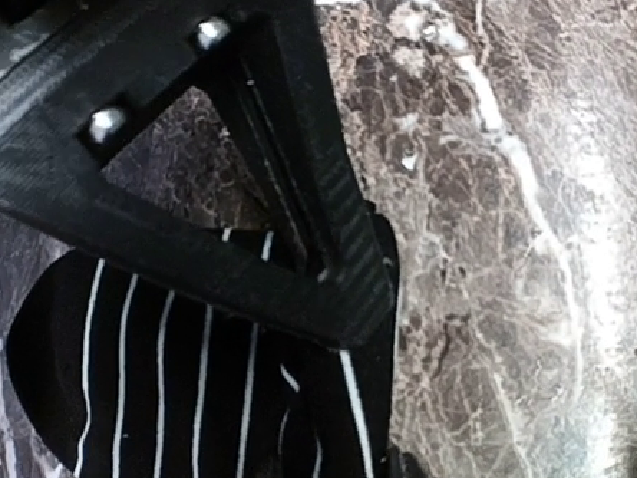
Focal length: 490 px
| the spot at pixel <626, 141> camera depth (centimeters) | 11 |
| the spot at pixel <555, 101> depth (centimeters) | 11 |
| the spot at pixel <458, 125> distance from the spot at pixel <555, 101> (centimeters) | 3 |
